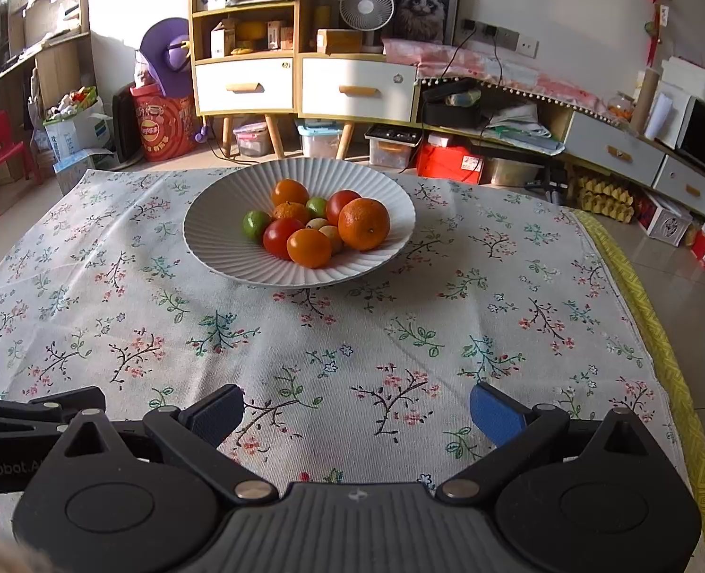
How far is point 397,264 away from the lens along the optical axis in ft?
1.02

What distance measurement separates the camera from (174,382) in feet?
0.70

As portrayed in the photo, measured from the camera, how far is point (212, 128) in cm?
119.3

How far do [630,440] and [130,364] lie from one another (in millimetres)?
285

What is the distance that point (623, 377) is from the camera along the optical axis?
0.22 meters

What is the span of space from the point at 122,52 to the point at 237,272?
5.563 feet

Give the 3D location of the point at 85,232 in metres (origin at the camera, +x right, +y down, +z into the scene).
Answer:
(-0.323, -0.070, 0.333)

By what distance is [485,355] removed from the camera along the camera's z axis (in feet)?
0.77

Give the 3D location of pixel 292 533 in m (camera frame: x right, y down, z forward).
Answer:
(-0.009, 0.037, 0.044)

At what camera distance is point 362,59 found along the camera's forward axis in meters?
0.92

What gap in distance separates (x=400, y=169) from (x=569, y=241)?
0.92m

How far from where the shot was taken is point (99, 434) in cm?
6.2

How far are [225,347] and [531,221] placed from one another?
14.20 inches

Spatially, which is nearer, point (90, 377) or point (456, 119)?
point (90, 377)

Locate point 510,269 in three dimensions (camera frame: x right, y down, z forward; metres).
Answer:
(0.151, -0.017, 0.313)

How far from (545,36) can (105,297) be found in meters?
1.51

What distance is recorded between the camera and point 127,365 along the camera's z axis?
21.9cm

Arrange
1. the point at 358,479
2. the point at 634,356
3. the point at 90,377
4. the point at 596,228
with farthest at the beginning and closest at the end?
the point at 596,228 → the point at 634,356 → the point at 90,377 → the point at 358,479

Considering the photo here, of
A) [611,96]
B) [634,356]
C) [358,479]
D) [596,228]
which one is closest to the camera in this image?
[358,479]

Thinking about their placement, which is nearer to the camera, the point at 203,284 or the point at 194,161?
the point at 203,284

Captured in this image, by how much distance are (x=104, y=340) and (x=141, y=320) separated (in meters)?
0.04

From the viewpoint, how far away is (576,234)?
0.37 meters
